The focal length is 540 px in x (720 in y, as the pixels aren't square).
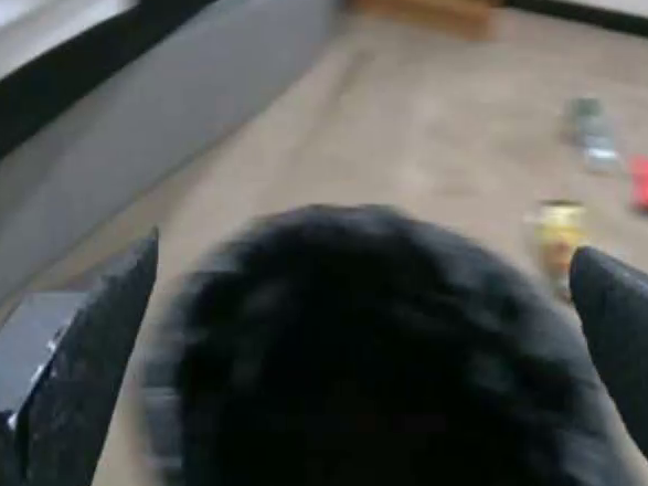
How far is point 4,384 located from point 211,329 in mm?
264

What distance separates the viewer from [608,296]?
123mm

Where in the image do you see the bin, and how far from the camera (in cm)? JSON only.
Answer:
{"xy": [367, 397], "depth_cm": 45.0}

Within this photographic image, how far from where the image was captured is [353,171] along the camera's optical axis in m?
1.002

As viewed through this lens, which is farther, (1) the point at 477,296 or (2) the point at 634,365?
(1) the point at 477,296

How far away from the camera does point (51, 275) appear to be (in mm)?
724

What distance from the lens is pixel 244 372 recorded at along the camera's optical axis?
388 mm

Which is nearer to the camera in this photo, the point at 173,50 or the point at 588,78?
the point at 173,50

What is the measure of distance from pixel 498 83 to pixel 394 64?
0.259 m

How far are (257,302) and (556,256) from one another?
626 millimetres

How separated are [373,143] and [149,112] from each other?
0.443 meters

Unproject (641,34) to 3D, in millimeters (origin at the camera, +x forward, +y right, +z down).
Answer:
(1682, 991, -486)

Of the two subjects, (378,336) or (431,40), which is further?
(431,40)

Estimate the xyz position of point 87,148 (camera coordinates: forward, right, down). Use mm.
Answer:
(730, -320, -96)

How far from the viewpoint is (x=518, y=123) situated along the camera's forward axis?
3.935 feet

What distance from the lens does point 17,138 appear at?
0.573m

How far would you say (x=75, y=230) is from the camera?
0.748 meters

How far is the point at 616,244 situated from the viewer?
0.918 m
